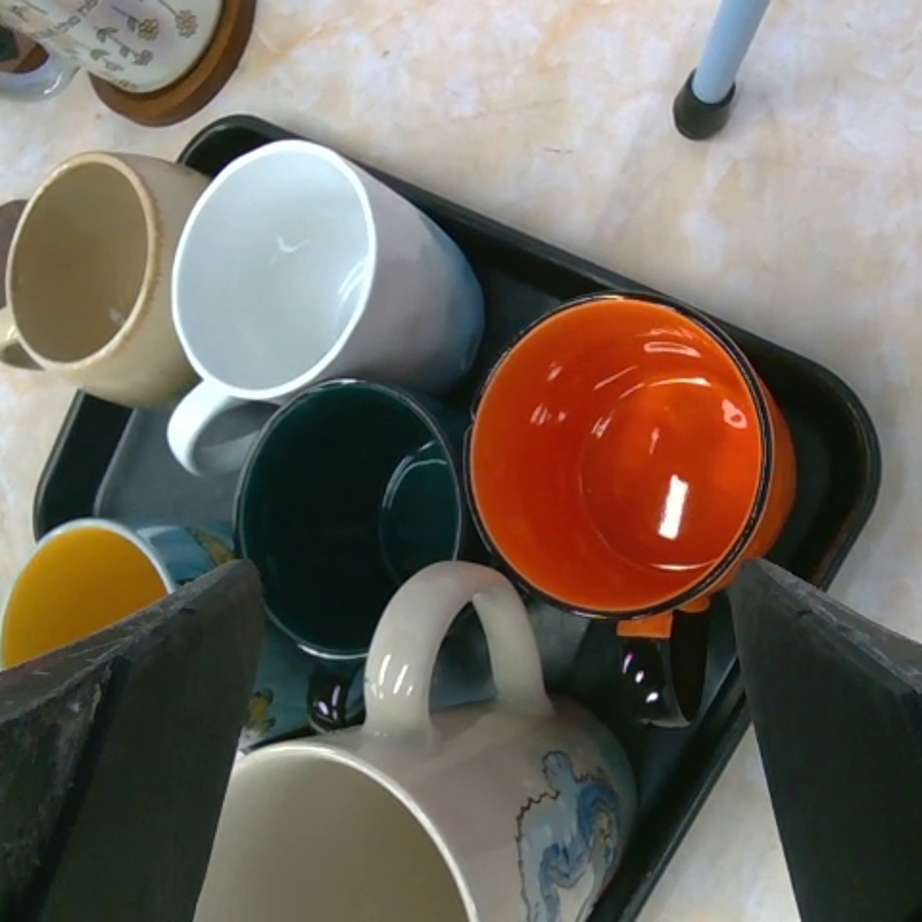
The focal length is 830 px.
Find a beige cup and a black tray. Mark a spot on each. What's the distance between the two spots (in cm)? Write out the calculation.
Beige cup: pixel (79, 327), depth ≈ 33.5 cm
Black tray: pixel (533, 277), depth ≈ 32.3 cm
Offset across the image ≈ 18.4 cm
Depth offset = 33.5 − 32.3 = 1.2 cm
Distance = √(offset across the image² + depth offset²) = √(18.4² + 1.2²) = 18.4 cm
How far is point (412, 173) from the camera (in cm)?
36.4
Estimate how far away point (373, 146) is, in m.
0.374
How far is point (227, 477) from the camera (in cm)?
39.3
